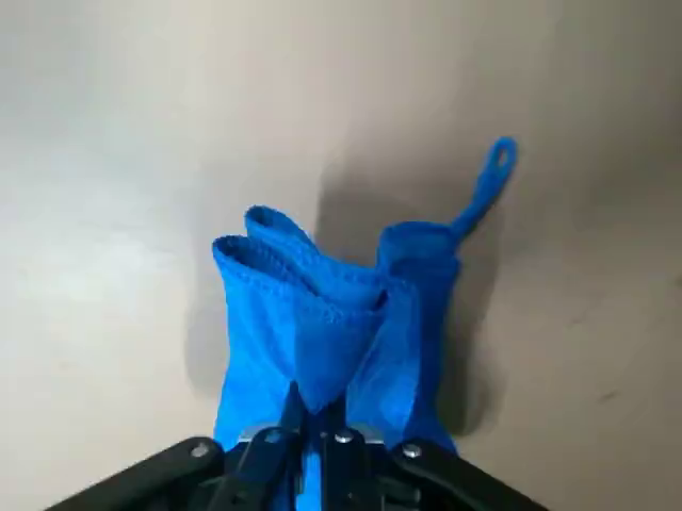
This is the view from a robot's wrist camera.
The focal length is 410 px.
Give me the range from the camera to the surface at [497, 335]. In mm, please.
216
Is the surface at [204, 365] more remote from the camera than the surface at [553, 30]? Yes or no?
Yes.
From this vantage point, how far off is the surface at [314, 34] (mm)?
175
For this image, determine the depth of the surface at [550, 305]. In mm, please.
208
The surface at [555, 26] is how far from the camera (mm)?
168
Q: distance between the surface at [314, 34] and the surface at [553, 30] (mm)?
99
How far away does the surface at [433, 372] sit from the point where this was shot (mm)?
210
